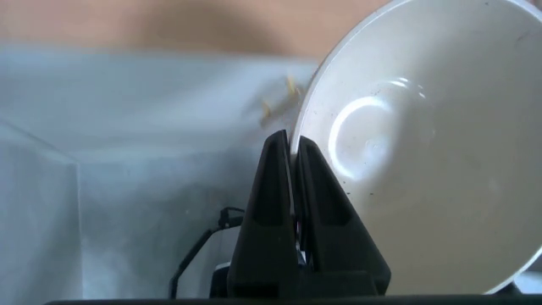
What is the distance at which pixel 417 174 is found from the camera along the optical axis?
0.546 ft

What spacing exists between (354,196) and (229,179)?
850 millimetres

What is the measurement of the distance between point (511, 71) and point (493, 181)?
59 mm

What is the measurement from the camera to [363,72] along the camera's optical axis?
142 mm

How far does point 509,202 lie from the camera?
5.74 inches

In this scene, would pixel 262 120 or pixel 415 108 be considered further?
pixel 262 120

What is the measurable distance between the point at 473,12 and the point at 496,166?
0.084 metres

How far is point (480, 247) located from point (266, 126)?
42.9 centimetres

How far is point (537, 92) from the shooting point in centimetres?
13.5

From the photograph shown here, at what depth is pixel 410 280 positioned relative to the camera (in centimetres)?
13.9

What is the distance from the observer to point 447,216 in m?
0.157

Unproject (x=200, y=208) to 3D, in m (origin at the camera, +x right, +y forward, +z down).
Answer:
(-0.239, 0.945, 0.181)

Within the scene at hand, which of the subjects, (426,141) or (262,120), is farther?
(262,120)

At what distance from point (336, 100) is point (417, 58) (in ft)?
0.158

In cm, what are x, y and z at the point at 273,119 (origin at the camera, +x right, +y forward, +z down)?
(0.7, 48.7, -6.3)

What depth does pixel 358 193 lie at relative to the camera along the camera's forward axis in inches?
6.40

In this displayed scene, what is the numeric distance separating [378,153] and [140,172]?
85.2 centimetres

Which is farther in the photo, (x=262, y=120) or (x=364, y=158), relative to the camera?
(x=262, y=120)

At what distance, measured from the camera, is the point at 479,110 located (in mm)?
153

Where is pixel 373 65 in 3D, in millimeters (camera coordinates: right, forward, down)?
(53, 141, -46)

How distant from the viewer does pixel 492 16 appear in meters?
0.121
